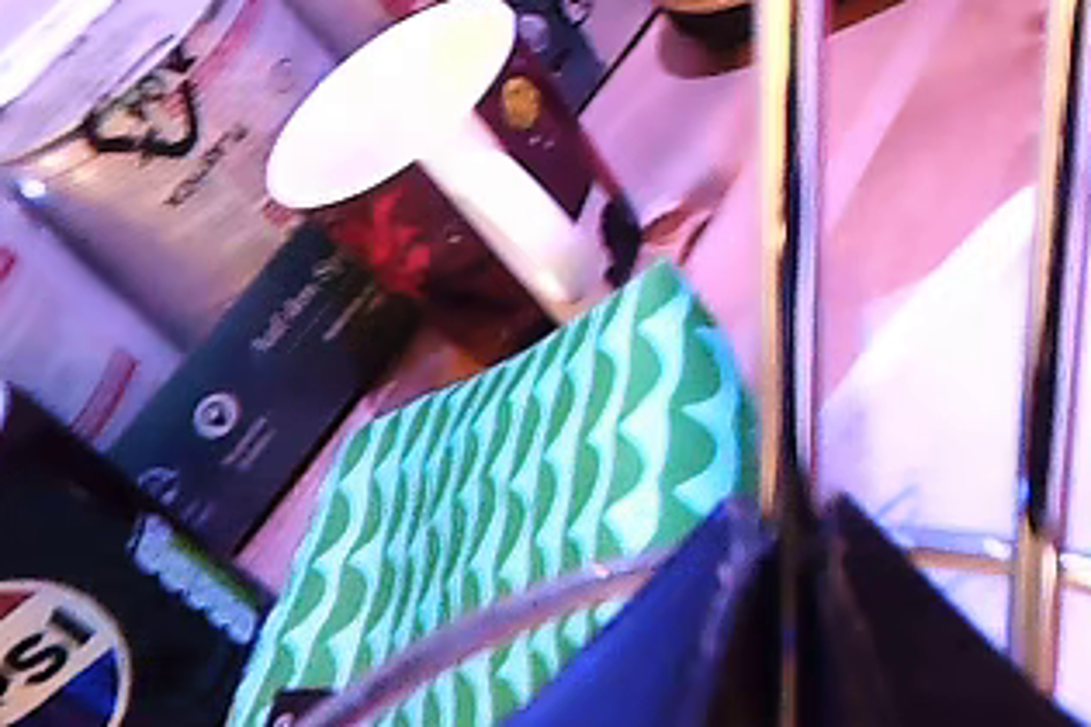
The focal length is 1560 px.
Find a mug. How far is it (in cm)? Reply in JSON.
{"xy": [441, 154], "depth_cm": 40.6}
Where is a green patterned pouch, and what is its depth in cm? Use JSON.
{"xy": [593, 444], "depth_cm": 32.7}
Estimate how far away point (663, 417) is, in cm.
32.1
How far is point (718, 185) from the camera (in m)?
0.473
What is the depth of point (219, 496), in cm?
45.9
